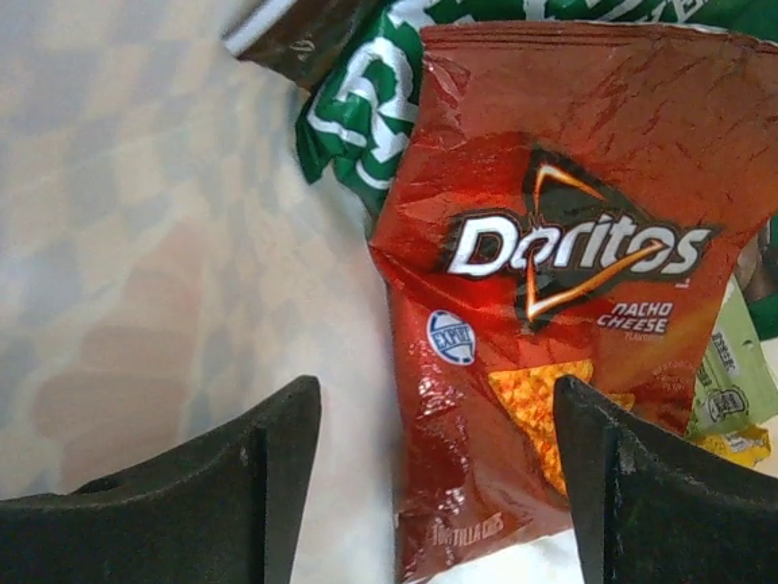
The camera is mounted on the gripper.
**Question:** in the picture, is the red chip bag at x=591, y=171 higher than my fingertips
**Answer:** Yes.

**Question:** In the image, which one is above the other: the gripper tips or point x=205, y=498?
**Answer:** The gripper tips appear above point x=205, y=498 in the image.

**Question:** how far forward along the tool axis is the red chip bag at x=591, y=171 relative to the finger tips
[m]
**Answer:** Around 0.079 meters forward.

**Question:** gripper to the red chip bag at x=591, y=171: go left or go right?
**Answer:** I'd say right.

